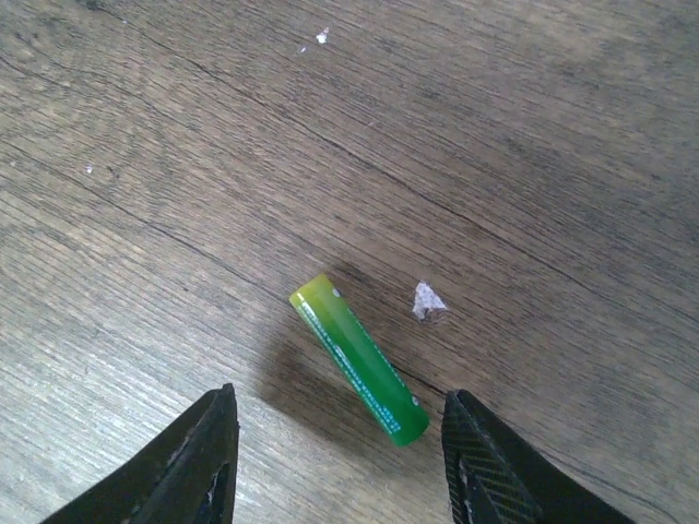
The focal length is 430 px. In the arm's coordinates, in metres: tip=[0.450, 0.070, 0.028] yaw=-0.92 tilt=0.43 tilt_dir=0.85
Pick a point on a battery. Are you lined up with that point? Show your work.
Battery: pixel (359, 361)
Going straight down, the gripper lands at: (358, 400)
Gap right in the image ≈ 0.001 m
Gap up in the image ≈ 0.012 m
Image right, in the arm's axes = (cos(yaw), sin(yaw)) = (cos(-0.92), sin(-0.92)) = (0.606, -0.796)
Image up, in the arm's axes = (-sin(yaw), cos(yaw)) = (0.796, 0.606)
Move = gap right × image right + gap up × image up = 0.001 × (0.606, -0.796) + 0.012 × (0.796, 0.606) = (0.010, 0.006) m
New position = tip + move = (0.450, 0.070) + (0.010, 0.006) = (0.460, 0.076) m
Length of the move = √(0.010² + 0.006²) = 0.012 m
Lined up (within 0.02 m)? 0.012 < 0.02, so yes
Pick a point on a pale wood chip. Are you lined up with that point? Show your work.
Pale wood chip: pixel (425, 302)
Going straight down, the gripper lands at: (358, 400)
Gap right in the image ≈ 0.016 m
Gap up in the image ≈ 0.024 m
Image right, in the arm's axes = (cos(yaw), sin(yaw)) = (cos(-0.92), sin(-0.92)) = (0.606, -0.796)
Image up, in the arm's axes = (-sin(yaw), cos(yaw)) = (0.796, 0.606)
Move = gap right × image right + gap up × image up = 0.016 × (0.606, -0.796) + 0.024 × (0.796, 0.606) = (0.029, 0.002) m
New position = tip + move = (0.450, 0.070) + (0.029, 0.002) = (0.479, 0.072) m
Length of the move = √(0.029² + 0.002²) = 0.029 m
Lined up (within 0.02 m)? 0.029 ≥ 0.02, so no
